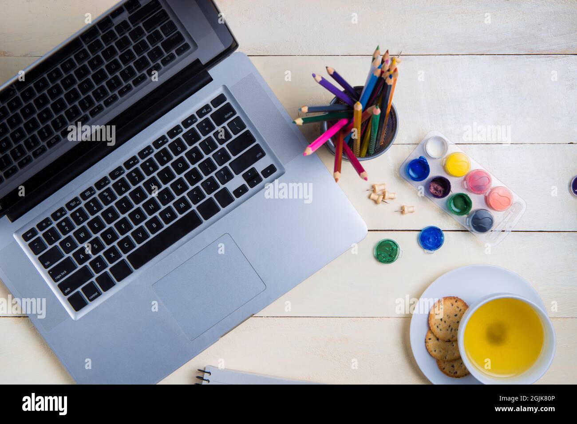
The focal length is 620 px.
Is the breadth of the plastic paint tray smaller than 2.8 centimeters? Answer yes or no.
No.
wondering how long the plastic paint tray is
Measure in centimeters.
14.6 centimeters.
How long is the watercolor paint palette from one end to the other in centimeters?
14.5 centimeters.
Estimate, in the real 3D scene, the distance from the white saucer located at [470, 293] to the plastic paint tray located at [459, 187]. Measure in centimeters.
12.2 centimeters.
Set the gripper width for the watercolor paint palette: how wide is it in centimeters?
6.7 centimeters.
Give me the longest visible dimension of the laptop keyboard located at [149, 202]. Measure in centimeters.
26.5 centimeters.
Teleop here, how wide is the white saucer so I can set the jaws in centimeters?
14.1 centimeters.
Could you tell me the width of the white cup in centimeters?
10.2 centimeters.
